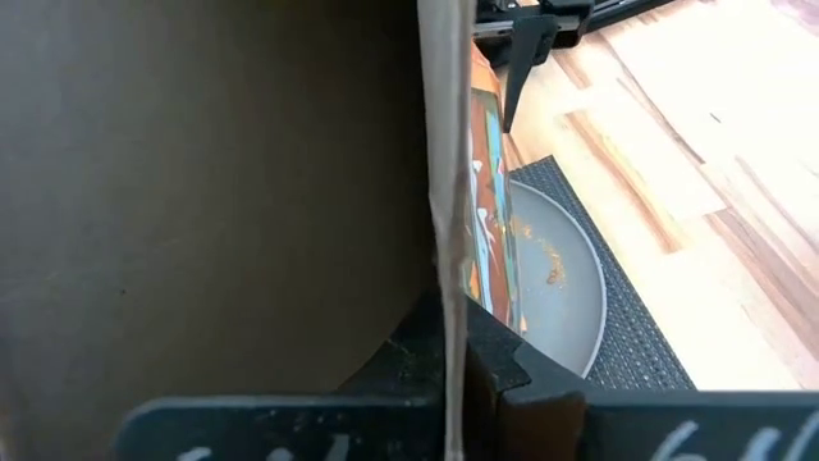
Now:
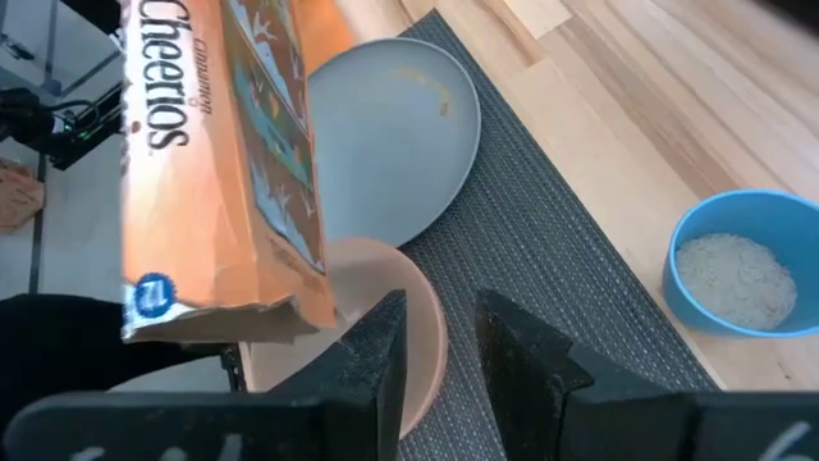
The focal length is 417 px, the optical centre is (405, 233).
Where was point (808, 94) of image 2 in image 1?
out of view
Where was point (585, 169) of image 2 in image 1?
hidden
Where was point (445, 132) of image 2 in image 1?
[552, 306]
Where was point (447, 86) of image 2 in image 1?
[559, 248]
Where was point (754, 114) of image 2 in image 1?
out of view
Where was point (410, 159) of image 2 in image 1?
hidden
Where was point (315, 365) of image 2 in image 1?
on the gripper
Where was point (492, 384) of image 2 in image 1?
on the gripper
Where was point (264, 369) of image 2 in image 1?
out of view
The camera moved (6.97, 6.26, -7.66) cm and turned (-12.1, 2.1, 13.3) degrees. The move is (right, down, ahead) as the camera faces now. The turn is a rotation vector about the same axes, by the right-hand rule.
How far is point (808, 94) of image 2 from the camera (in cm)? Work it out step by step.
In image 1: out of view, so can't triangulate
Depth by eye ≈ 31.7 cm
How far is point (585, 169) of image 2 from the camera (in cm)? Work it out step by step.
In image 1: hidden, so can't triangulate
Depth by eye ≈ 36.2 cm
